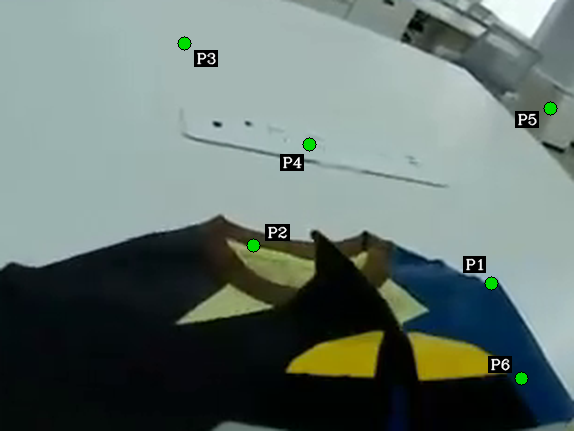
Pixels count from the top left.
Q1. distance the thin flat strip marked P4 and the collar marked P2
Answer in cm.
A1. The distance is about 16.7 cm.

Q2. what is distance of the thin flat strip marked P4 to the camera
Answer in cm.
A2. About 39.5 cm.

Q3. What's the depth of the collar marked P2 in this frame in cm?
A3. Estimated at 26.4 cm.

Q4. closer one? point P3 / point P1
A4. Point P1 is the nearer one.

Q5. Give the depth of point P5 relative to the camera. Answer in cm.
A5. 326.5 cm from the camera.

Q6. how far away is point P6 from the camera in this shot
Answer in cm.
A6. It's 23.4 cm away.

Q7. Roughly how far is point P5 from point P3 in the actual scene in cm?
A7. 406.2 cm or so.

